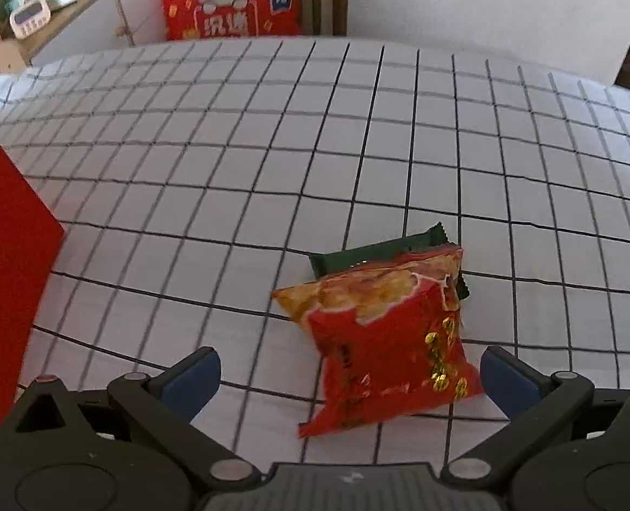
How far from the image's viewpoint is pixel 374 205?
27.9 centimetres

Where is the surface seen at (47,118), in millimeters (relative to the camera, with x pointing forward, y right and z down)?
(394, -328, -163)

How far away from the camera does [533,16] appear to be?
80.8 centimetres

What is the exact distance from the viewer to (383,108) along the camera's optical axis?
33.5 cm

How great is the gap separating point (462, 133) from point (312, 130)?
0.12 meters

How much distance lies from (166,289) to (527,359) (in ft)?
0.76

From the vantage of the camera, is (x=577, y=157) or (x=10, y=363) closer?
(x=10, y=363)

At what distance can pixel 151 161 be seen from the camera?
32.5 centimetres

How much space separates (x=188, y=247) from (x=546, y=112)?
1.112 ft

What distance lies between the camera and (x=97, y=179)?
1.055 feet

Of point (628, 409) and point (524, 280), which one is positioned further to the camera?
point (524, 280)

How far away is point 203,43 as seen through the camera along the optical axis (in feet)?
1.42

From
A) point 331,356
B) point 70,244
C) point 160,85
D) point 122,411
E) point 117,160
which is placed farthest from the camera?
point 160,85

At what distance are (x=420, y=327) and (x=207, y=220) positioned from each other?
7.04 inches

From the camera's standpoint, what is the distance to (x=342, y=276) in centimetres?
19.1

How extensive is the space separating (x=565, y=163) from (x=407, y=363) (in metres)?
0.25

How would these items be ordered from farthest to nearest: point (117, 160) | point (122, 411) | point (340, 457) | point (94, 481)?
point (117, 160) → point (340, 457) → point (122, 411) → point (94, 481)

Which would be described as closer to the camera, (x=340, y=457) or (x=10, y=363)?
(x=340, y=457)

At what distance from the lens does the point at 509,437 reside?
2.45 inches

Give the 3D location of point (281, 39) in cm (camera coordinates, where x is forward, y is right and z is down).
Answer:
(41.6, -4.2, -24.5)

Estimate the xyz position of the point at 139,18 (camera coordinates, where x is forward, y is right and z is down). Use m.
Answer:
(0.745, -0.411, -0.531)

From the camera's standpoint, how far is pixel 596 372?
198 mm

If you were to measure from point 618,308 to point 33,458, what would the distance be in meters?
0.30
